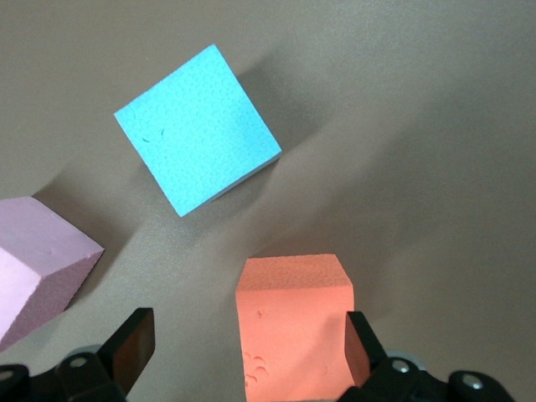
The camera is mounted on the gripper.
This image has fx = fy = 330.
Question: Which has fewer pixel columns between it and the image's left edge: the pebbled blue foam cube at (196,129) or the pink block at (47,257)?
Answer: The pink block.

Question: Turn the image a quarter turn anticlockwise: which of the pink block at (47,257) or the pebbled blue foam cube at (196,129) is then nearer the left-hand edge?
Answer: The pebbled blue foam cube.

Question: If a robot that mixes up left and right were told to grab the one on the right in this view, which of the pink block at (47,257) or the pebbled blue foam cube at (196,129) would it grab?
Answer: The pink block.

